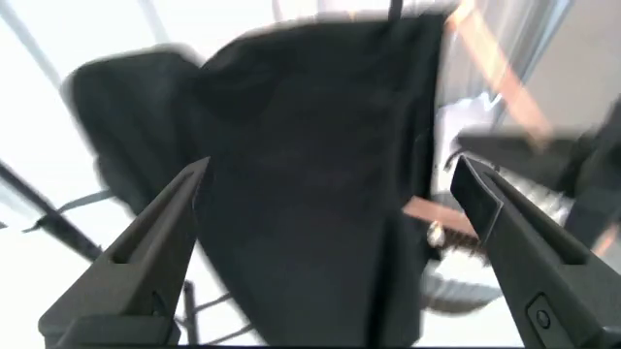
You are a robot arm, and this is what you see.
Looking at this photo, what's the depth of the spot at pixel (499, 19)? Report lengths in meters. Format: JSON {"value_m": 1.50}
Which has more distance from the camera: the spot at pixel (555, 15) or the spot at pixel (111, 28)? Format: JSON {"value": "spot at pixel (555, 15)"}
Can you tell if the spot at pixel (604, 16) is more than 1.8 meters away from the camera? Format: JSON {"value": false}
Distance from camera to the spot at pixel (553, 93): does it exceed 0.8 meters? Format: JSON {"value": true}
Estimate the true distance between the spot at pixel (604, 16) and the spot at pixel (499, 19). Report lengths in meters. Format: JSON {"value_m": 0.47}
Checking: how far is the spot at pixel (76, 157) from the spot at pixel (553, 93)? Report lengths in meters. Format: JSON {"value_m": 2.09}
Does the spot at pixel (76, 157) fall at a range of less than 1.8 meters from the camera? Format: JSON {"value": true}
